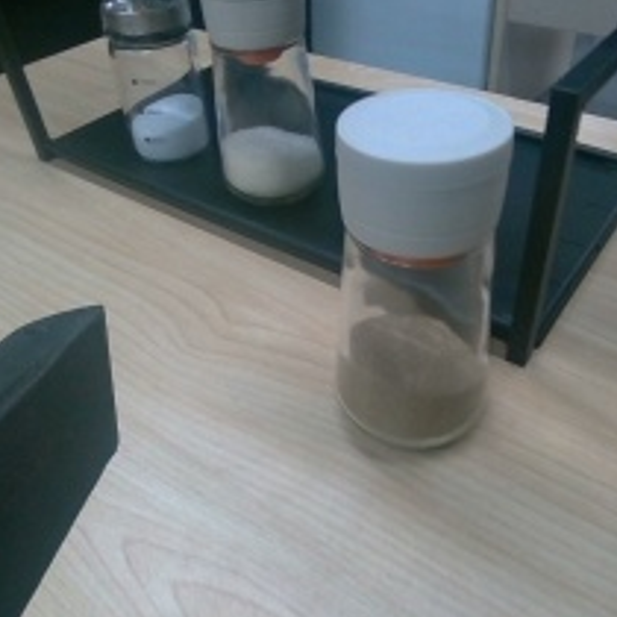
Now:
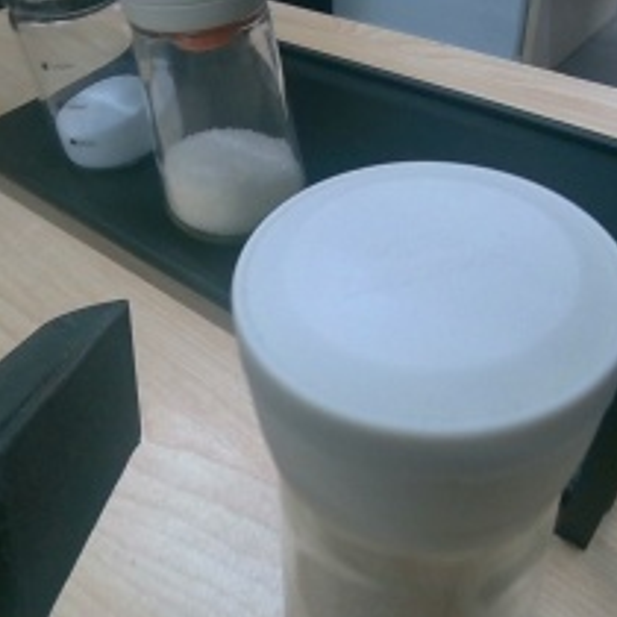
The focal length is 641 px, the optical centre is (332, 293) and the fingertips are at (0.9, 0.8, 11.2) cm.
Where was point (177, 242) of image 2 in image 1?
[233, 203]
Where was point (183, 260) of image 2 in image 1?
[239, 213]
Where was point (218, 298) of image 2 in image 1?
[265, 235]
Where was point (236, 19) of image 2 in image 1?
[283, 43]
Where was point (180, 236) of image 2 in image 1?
[235, 200]
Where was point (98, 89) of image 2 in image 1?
[164, 103]
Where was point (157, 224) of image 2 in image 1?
[216, 195]
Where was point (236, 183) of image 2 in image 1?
[278, 157]
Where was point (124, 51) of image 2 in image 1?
[185, 74]
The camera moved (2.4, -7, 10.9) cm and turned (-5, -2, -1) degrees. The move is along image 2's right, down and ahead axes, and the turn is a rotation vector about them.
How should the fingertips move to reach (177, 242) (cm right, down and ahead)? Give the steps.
In image 1: (233, 203)
Lens distortion: small
With the camera's turn undone = (233, 203) rotated by (5, 2, 1) degrees = (256, 144)
Disparity in y = 144 - 242 = -98 px
Pixels from centre = 144 - 293 = -149 px
Depth = (focal length × move down - pixels from centre × move ahead) / disparity = (641 × (-7) - (-149) × 10.9) / (-98) = (-4487 - (-1624.1)) / (-98) = -2862.9 / (-98) = 29.2 cm
Right of the camera = (x - centre x) × depth / focal length = (177 - 332) × 29.2 / 641 = -7.1 cm
Down from the camera = (y - centre y) × depth / focal length = (242 - 293) × 29.2 / 641 = -2.3 cm
Offset = (right, down, depth) - fingertips = (-7.1, -2.3, 29.2) - (0.9, 0.8, 11.2) = (-8.0, -3.1, 18.0) cm
Would closing now pinch that exact spot? no
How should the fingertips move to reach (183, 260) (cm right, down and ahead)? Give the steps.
In image 1: (239, 213)
Lens distortion: small
With the camera's turn undone = (239, 213) rotated by (5, 2, 1) degrees = (262, 154)
Disparity in y = 154 - 260 = -106 px
Pixels from centre = 154 - 293 = -139 px
Depth = (focal length × move down - pixels from centre × move ahead) / disparity = (641 × (-7) - (-139) × 10.9) / (-106) = (-4487 - (-1515.1)) / (-106) = -2971.9 / (-106) = 28.0 cm
Right of the camera = (x - centre x) × depth / focal length = (183 - 332) × 28.0 / 641 = -6.5 cm
Down from the camera = (y - centre y) × depth / focal length = (260 - 293) × 28.0 / 641 = -1.4 cm
Offset = (right, down, depth) - fingertips = (-6.5, -1.4, 28.0) - (0.9, 0.8, 11.2) = (-7.4, -2.2, 16.8) cm
Would closing now pinch that exact spot? no
